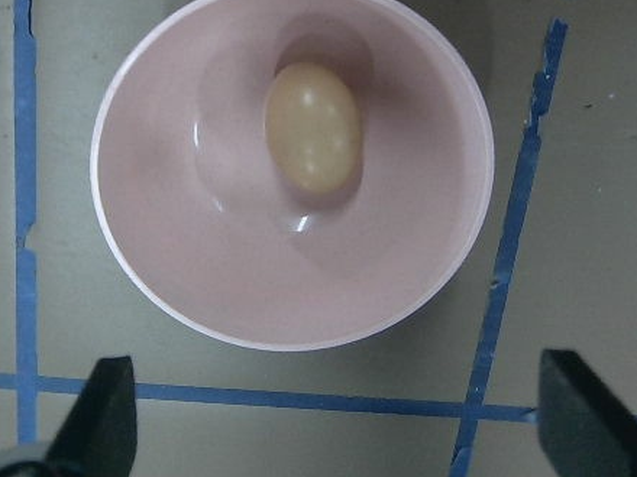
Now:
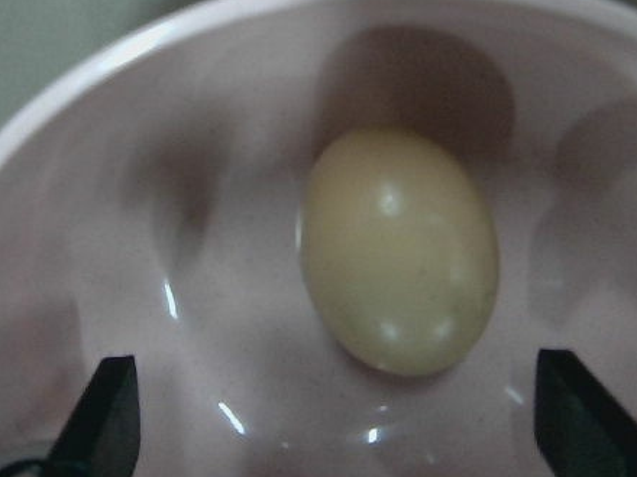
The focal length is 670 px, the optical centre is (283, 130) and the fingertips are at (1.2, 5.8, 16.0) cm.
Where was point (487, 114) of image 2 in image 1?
[363, 64]
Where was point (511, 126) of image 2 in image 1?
[376, 71]
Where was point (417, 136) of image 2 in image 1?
[324, 67]
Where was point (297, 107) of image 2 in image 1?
[265, 57]
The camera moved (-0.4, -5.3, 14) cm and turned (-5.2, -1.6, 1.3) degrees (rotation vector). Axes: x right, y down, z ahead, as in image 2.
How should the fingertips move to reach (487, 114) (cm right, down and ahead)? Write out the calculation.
Same point in image 1: (363, 64)
Lens distortion: small
Without the rotation = (363, 64) rotated by (5.2, 1.6, -1.3) degrees = (381, -1)
Disparity in y = -1 - 114 = -115 px
Pixels from centre = -1 - 130 = -131 px
Depth = (focal length × move down - pixels from centre × move ahead) / disparity = (670 × (-5.3) - (-131) × 14) / (-115) = (-3551 - (-1834)) / (-115) = -1717 / (-115) = 14.9 cm
Right of the camera = (x - centre x) × depth / focal length = (487 - 283) × 14.9 / 670 = 4.5 cm
Down from the camera = (y - centre y) × depth / focal length = (114 - 130) × 14.9 / 670 = -0.4 cm
From the fingertips = (right, down, depth) - fingertips = (4.5, -0.4, 14.9) - (1.2, 5.8, 16.0) = (3.3, -6.2, -1.1) cm
Between the fingers? no
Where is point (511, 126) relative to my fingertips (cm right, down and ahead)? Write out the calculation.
Same point in image 1: (376, 71)
Lens distortion: small
Without the rotation = (376, 71) rotated by (5.2, 1.6, -1.3) degrees = (394, 6)
Disparity in y = 6 - 126 = -120 px
Pixels from centre = 6 - 130 = -124 px
Depth = (focal length × move down - pixels from centre × move ahead) / disparity = (670 × (-5.3) - (-124) × 14) / (-120) = (-3551 - (-1736)) / (-120) = -1815 / (-120) = 15.1 cm
Right of the camera = (x - centre x) × depth / focal length = (511 - 283) × 15.1 / 670 = 5.1 cm
Down from the camera = (y - centre y) × depth / focal length = (126 - 130) × 15.1 / 670 = -0.1 cm
From the fingertips = (right, down, depth) - fingertips = (5.1, -0.1, 15.1) - (1.2, 5.8, 16.0) = (3.9, -5.9, -0.9) cm
Between the fingers? no
